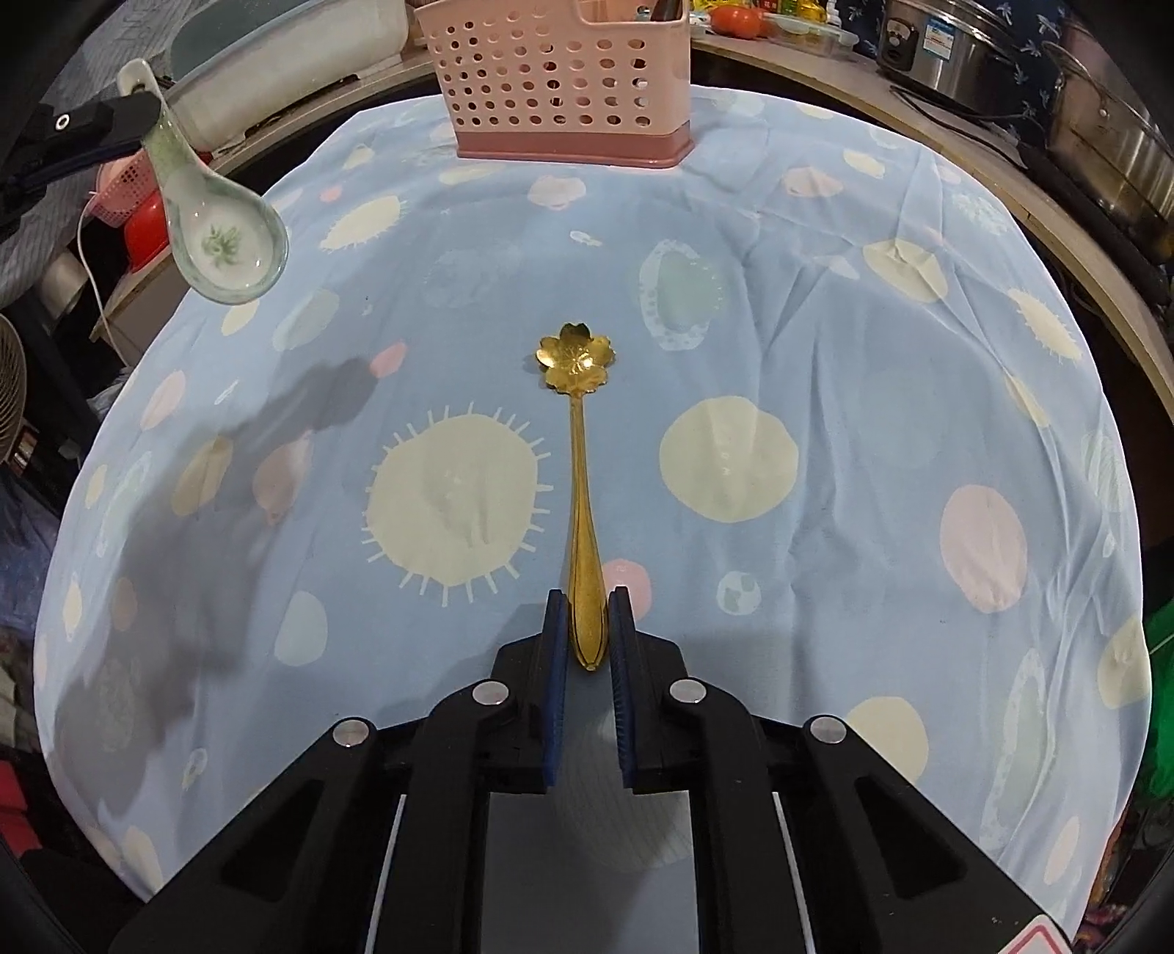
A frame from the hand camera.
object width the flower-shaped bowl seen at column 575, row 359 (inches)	1.0
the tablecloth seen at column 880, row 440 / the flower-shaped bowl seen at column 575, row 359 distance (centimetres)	11.7
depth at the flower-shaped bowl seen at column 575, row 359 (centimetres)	16.2
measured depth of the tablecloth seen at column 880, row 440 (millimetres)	140
